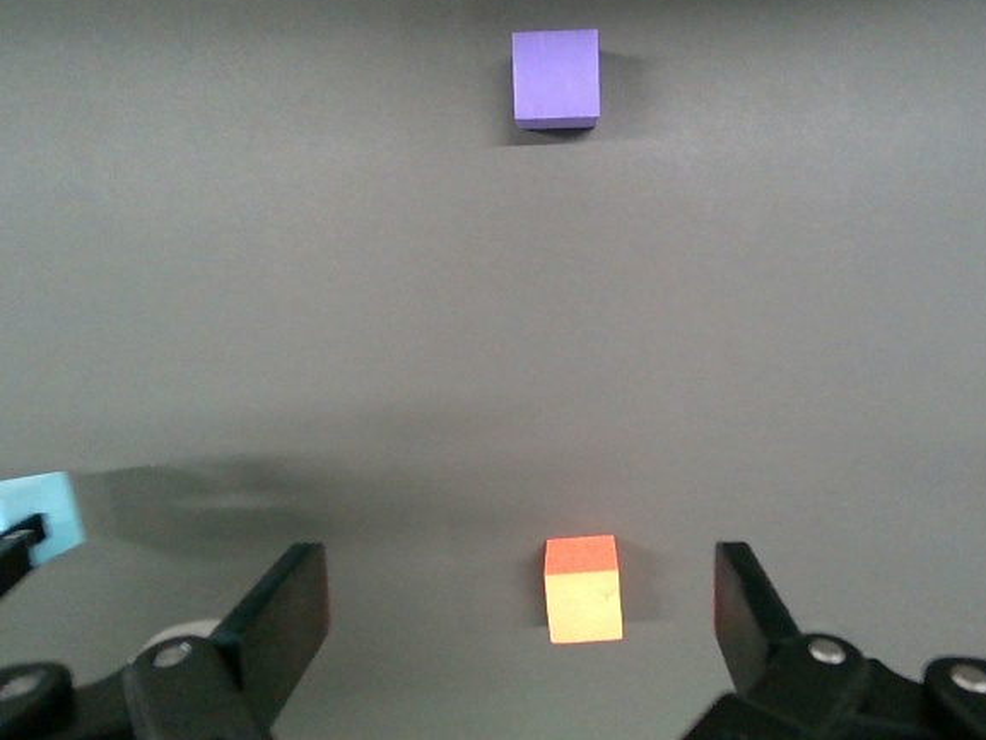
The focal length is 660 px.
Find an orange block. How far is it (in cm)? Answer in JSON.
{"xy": [583, 564], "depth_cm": 54.1}
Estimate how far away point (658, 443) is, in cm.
57.1
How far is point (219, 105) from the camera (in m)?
0.533
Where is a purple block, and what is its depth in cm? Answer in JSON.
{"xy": [556, 64], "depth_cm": 47.1}
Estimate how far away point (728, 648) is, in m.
0.136
